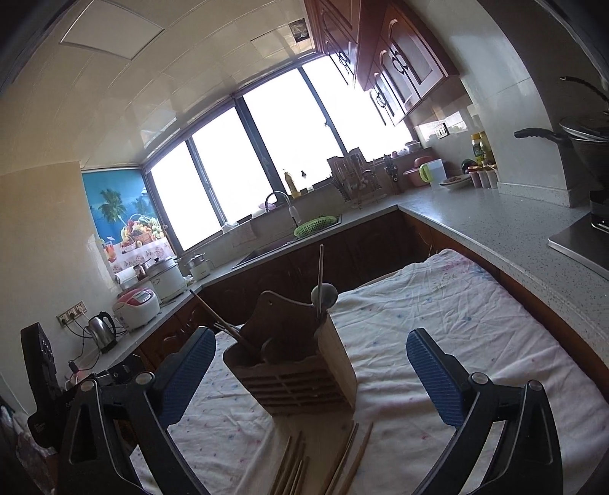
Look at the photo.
<question>Need the farther of point column 311, row 121 and point column 172, row 90 from the camera. Reply in plain English.</question>
<answer>Seen from the camera, of point column 311, row 121 and point column 172, row 90 the further one is point column 311, row 121.</answer>
<question>I need to know which of point column 191, row 158 and point column 356, row 90 is farther from the camera. Reply in plain English.</question>
<answer>For point column 191, row 158 versus point column 356, row 90, the deeper object is point column 191, row 158.</answer>
<question>Distance of point column 444, row 142 from the lens? (in meters) Reply in plain English.</question>
<answer>Point column 444, row 142 has a depth from the camera of 1.27m.</answer>
<question>What distance separates point column 167, row 332 from the camera? (in meters) Reply in plain English.</question>
<answer>The distance between the camera and point column 167, row 332 comes out to 1.14m.</answer>
<question>Need depth of point column 374, row 234 from the camera. (in meters) Reply in plain English.</question>
<answer>Seen from the camera, point column 374, row 234 lies at a depth of 1.28m.</answer>
